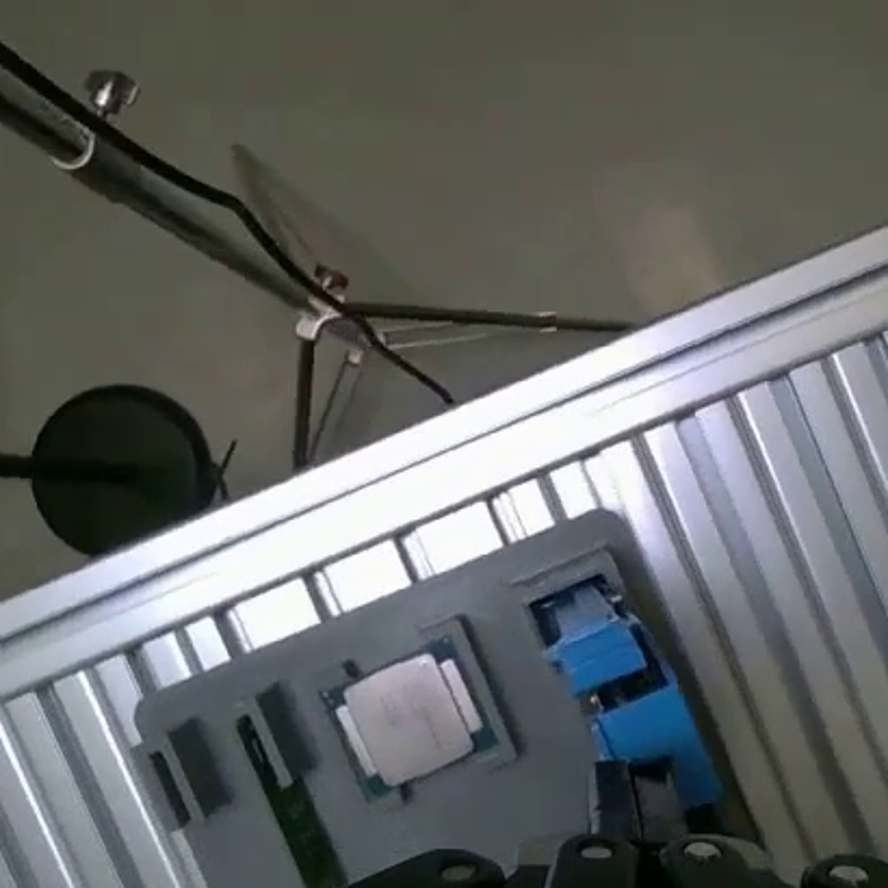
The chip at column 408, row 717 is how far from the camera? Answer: 0.318 meters
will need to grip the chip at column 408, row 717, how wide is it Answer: 0.049 meters
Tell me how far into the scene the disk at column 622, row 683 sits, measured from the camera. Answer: 0.195 meters
